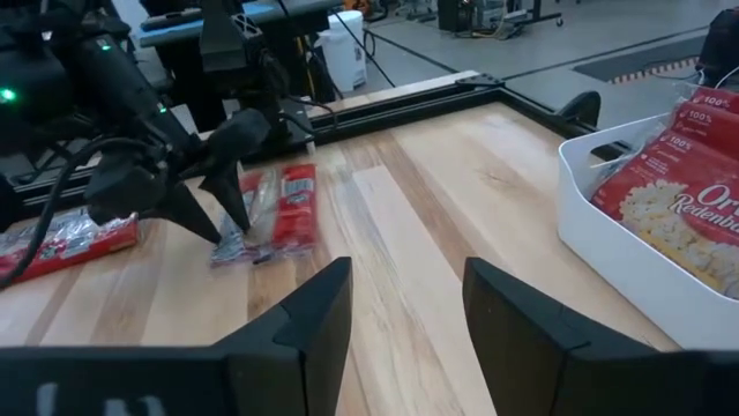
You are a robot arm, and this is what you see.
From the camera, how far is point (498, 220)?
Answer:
I'd estimate 35.8 centimetres.
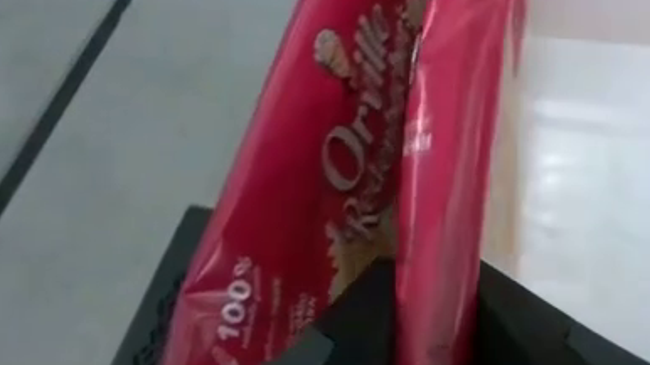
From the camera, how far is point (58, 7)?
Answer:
I'd estimate 185.3 centimetres.
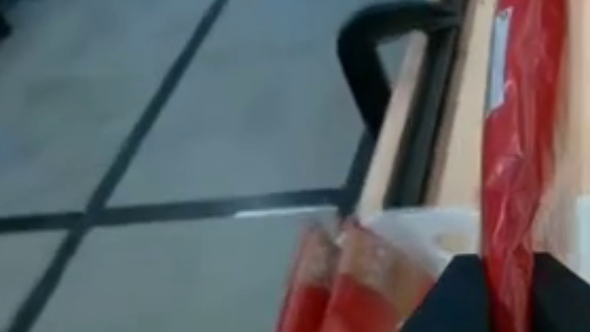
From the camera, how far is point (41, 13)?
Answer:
I'd estimate 338.1 centimetres.
